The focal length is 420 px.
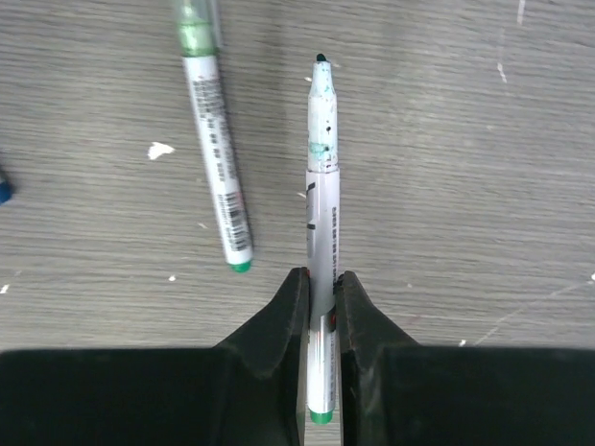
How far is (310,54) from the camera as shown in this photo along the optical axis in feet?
0.524

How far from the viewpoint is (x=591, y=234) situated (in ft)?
0.637

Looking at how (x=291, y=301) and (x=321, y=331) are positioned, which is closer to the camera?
(x=291, y=301)

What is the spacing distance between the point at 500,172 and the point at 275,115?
0.103 meters

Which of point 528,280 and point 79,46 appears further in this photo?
point 528,280

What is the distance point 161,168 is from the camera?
180 mm

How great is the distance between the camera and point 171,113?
0.558 feet

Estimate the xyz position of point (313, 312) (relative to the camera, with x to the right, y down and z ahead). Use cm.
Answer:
(0.5, 2.9, 13.4)

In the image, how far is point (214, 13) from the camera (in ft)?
0.493

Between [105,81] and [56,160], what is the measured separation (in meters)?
0.041

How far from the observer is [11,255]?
19.9cm

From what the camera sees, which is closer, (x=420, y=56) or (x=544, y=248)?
(x=420, y=56)

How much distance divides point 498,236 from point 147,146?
6.49 inches

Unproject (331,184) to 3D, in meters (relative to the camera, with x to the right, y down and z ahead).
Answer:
(0.011, -0.012, 0.125)

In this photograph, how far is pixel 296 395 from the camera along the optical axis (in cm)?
9.2

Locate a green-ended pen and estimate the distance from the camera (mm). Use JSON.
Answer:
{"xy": [321, 186], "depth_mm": 124}

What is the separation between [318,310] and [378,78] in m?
0.094

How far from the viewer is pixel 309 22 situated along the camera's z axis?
15.5 centimetres
